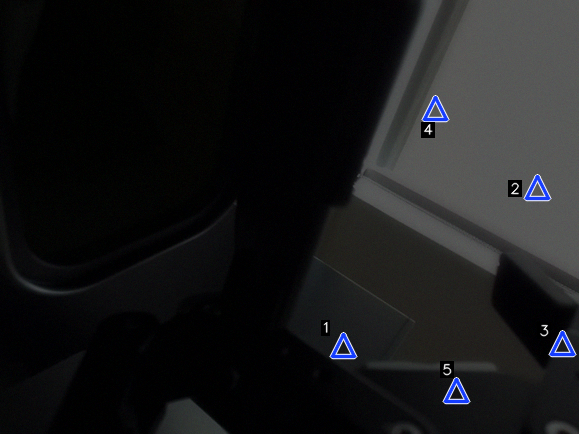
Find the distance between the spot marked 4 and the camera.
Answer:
about 74.4 cm
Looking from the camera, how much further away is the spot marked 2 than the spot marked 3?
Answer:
about 58.9 cm
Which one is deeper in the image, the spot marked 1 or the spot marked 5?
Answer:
the spot marked 1
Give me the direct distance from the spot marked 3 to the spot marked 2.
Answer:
about 67.6 cm
